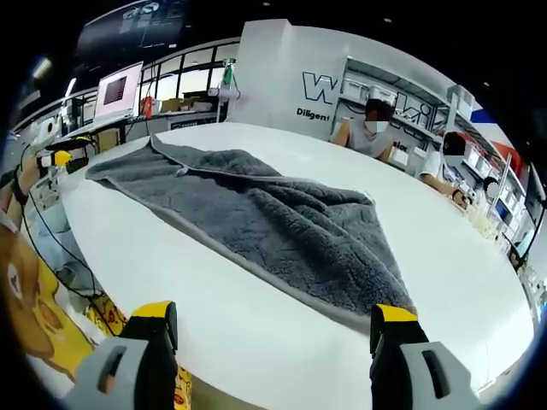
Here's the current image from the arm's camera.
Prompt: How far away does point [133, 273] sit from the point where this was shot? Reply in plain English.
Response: It's about 137 mm away.

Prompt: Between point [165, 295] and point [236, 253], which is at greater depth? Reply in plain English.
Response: Point [236, 253] lies farther out.

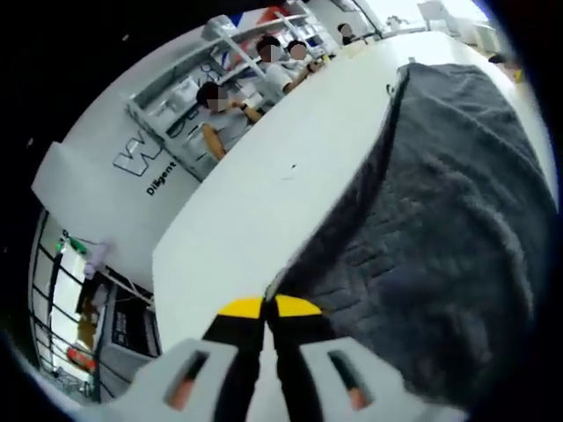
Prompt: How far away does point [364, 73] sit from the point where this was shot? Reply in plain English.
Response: It's about 506 mm away.

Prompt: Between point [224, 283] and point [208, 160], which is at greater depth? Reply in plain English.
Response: Point [208, 160] lies farther out.

